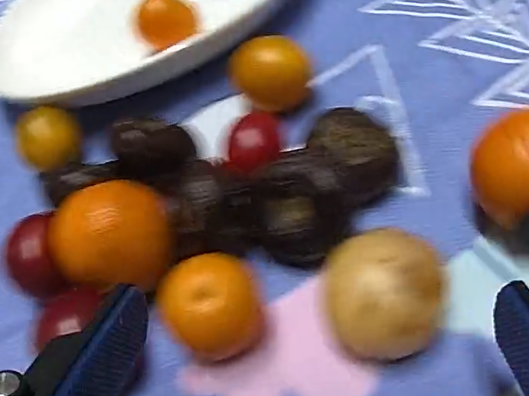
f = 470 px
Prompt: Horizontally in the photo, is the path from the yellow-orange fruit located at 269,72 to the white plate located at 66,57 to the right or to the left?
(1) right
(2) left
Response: 2

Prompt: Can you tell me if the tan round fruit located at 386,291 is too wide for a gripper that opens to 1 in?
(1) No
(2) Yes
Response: 2

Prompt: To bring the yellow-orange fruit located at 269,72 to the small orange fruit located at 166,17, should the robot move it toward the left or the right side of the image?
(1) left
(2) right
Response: 1

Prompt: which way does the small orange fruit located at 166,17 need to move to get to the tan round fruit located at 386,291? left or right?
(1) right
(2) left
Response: 1

